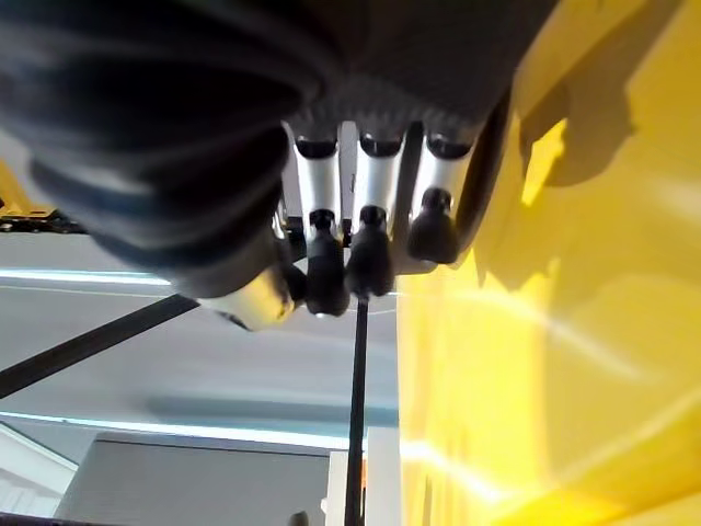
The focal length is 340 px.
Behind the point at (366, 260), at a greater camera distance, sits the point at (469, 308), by 8.9 cm.
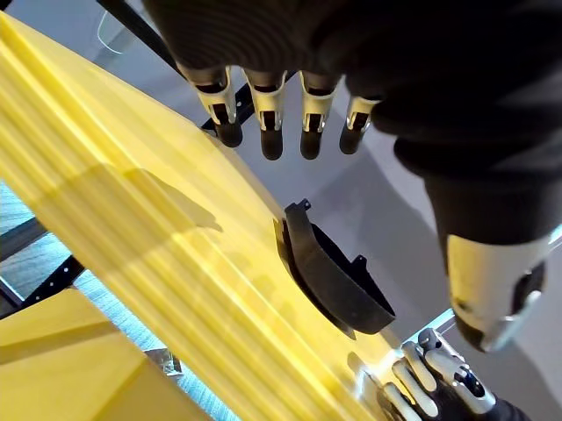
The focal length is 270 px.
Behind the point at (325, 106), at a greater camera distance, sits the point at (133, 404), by 32.9 cm.
